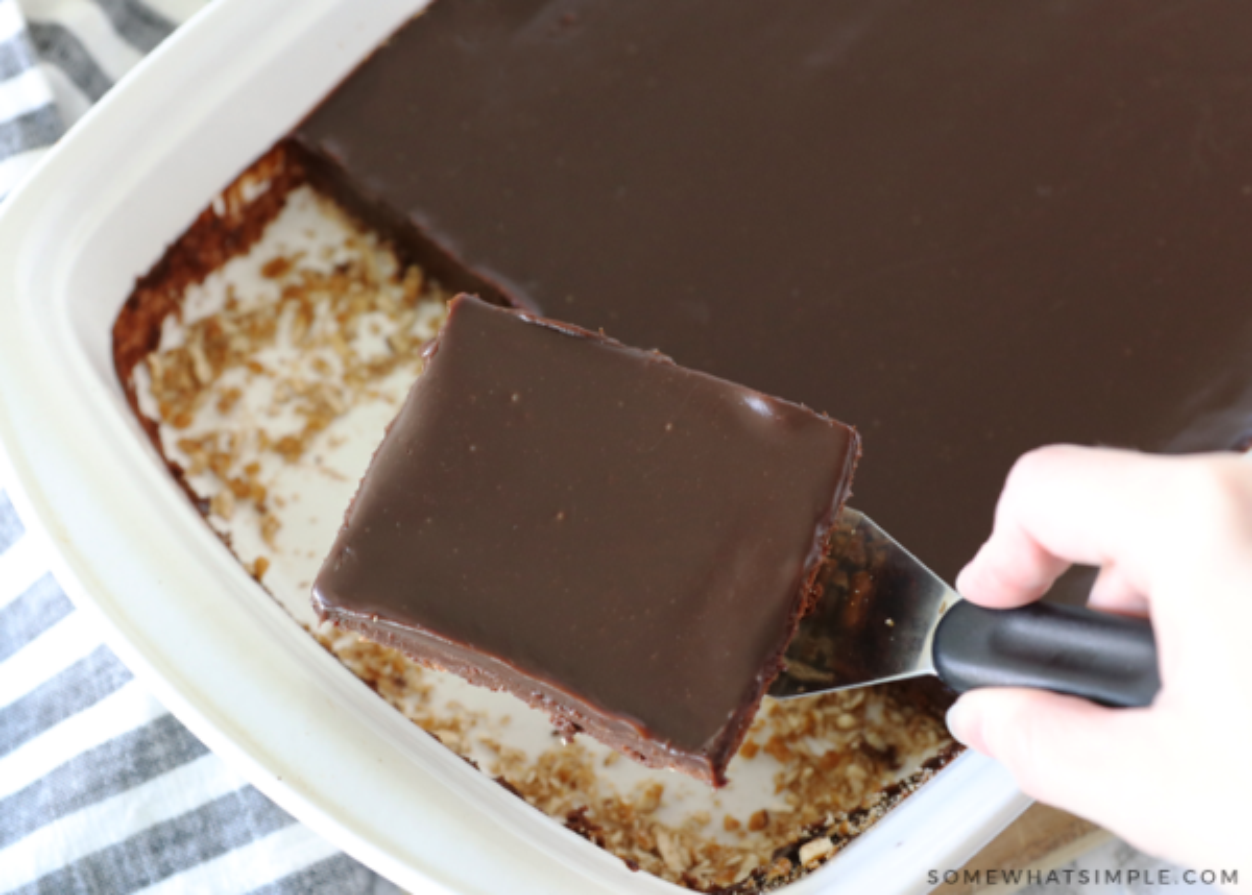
Determine the physical width of the square dessert bar.
Options: 8.7 centimetres | 4.4 centimetres
Answer:
8.7 centimetres
